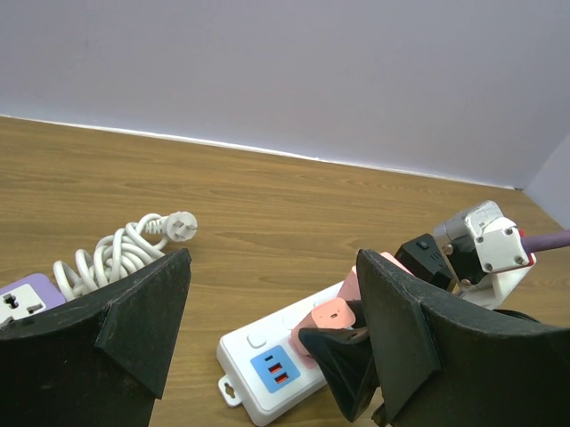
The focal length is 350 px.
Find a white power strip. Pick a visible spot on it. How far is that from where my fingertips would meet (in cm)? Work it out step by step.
Where the fingertips would meet: at (273, 256), depth ≈ 14.9 cm
White power strip: at (270, 377), depth ≈ 29.3 cm
Forward = object depth − fingertip depth = 29.3 − 14.9 = 14.4 cm
Right of the fingertips ≈ -0.9 cm
Down from the fingertips ≈ 11.8 cm
Distance = √(forward² + right² + down²) = √(14.4² + (-0.9)² + 11.8²) = 18.6 cm
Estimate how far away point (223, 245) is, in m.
0.441
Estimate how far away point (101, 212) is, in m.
0.431
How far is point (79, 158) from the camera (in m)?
0.501
